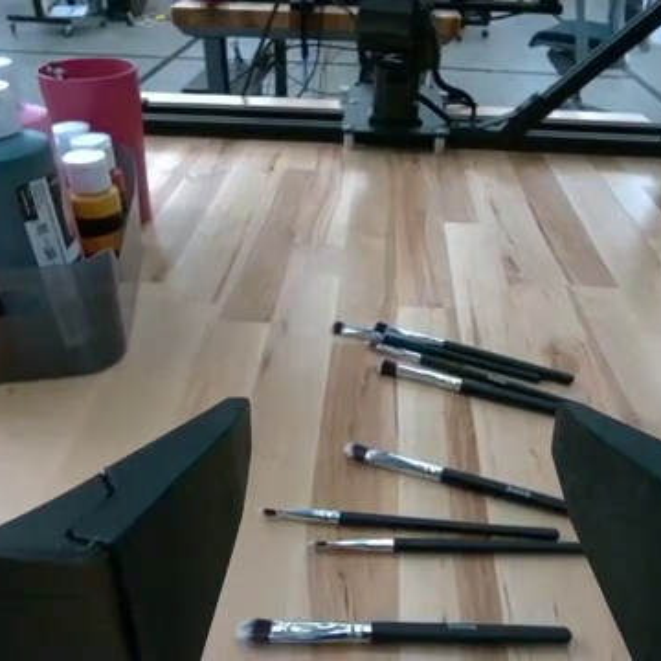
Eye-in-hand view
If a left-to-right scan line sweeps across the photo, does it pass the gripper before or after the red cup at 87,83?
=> after
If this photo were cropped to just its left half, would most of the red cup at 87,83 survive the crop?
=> yes
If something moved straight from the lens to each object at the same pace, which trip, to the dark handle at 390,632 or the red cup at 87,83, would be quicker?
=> the dark handle
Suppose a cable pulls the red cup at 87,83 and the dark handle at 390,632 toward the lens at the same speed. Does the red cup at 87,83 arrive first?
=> no
